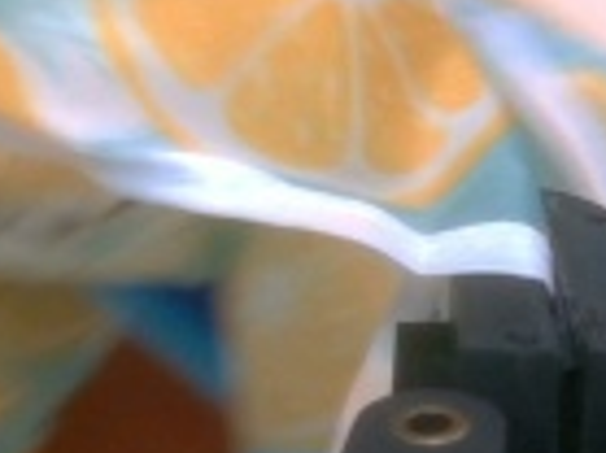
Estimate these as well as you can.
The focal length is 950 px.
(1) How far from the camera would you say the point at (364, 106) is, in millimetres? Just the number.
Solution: 156
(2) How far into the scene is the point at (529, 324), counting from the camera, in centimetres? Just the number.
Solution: 8.3
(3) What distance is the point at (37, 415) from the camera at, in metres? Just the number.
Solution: 0.237
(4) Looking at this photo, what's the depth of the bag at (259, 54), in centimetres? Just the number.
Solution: 15.4
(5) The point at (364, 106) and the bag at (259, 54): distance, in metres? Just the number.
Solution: 0.019
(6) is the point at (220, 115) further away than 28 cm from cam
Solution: No.
